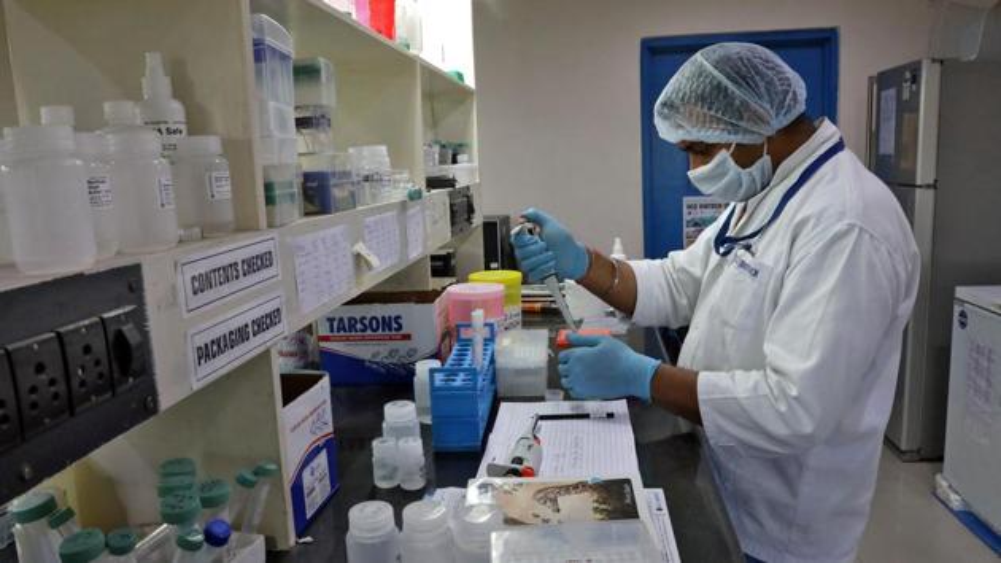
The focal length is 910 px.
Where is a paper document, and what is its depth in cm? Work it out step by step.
Location: (569, 439)
Endpoints: (491, 433), (634, 444)
Span in pixels = √((634 − 491)² + (444 − 433)²) = 143 px
Physical span ≈ 22.5 cm
Depth = focal length × physical span / span in pixels = 910 × 22.5 / 143 = 143.2 cm
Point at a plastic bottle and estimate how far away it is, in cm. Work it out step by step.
Location: (139, 182)
Endpoints: (121, 100), (154, 252)
Span in pixels = √((154 − 121)² + (252 − 100)²) = 156 px
Physical span ≈ 16.1 cm
Depth = focal length × physical span / span in pixels = 910 × 16.1 / 156 = 93.9 cm
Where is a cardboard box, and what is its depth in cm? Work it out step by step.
Location: (309, 442)
Endpoints: (302, 531), (305, 371)
Span in pixels = √((305 − 302)² + (531 − 371)²) = 160 px
Physical span ≈ 22.1 cm
Depth = focal length × physical span / span in pixels = 910 × 22.1 / 160 = 125.7 cm
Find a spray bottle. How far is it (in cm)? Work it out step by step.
Location: (162, 105)
Endpoints: (148, 53), (172, 155)
Span in pixels = √((172 − 148)² + (155 − 53)²) = 105 px
Physical span ≈ 11.8 cm
Depth = focal length × physical span / span in pixels = 910 × 11.8 / 105 = 102.3 cm
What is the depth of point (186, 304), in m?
0.97
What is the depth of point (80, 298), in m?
0.84
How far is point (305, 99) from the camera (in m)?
1.45
